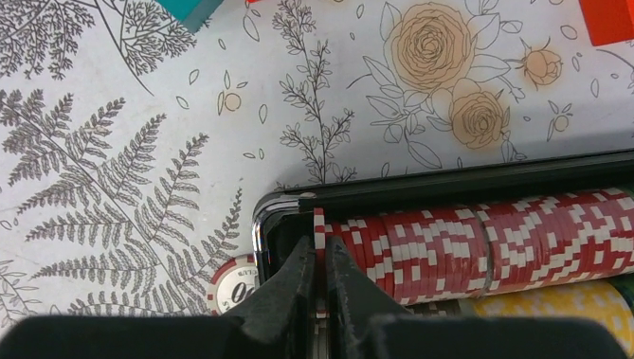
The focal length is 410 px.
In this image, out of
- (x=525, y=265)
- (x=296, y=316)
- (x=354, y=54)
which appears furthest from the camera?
(x=354, y=54)

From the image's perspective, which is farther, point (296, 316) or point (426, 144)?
point (426, 144)

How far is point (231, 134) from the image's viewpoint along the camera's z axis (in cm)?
18.5

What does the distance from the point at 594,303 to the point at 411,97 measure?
0.399 feet

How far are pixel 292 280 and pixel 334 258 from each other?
2.1 cm

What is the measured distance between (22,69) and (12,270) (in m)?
0.089

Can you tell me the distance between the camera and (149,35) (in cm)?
17.4

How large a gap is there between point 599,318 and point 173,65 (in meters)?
0.212

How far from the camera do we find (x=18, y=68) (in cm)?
17.1

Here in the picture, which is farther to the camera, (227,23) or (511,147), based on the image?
(511,147)

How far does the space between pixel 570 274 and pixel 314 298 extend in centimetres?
12.3

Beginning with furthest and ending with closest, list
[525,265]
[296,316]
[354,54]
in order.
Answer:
[354,54] > [525,265] > [296,316]

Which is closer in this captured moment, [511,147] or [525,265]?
[525,265]

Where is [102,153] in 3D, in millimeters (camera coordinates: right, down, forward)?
(-94, -11, 180)

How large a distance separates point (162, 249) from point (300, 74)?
0.336 ft

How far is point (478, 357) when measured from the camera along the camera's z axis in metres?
0.031

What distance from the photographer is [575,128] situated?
0.662 ft

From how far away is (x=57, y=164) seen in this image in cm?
17.9

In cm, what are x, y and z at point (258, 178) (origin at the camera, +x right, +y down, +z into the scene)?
(-2.7, 0.0, 18.9)

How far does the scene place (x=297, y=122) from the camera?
18.7 centimetres

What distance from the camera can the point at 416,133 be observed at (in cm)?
19.3

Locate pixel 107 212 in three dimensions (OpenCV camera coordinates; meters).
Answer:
(-0.094, 0.015, 0.185)

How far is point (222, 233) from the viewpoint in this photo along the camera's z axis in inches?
7.55
